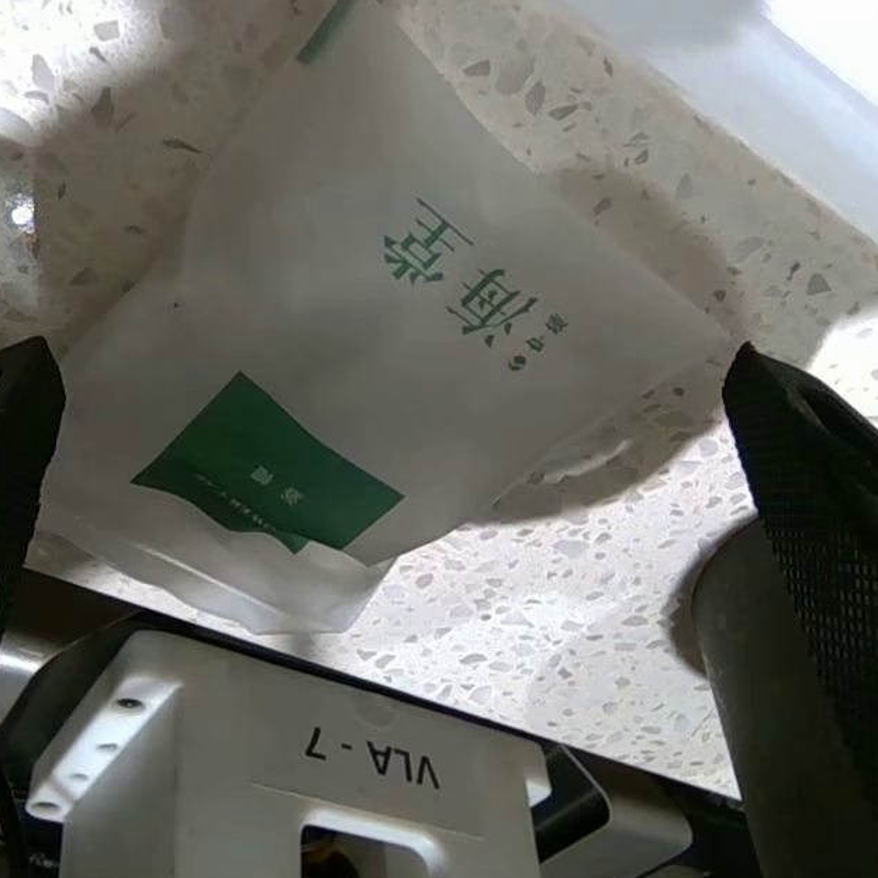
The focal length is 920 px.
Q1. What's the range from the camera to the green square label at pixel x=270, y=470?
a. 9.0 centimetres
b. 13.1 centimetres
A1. b

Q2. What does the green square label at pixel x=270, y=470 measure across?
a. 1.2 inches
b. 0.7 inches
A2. a

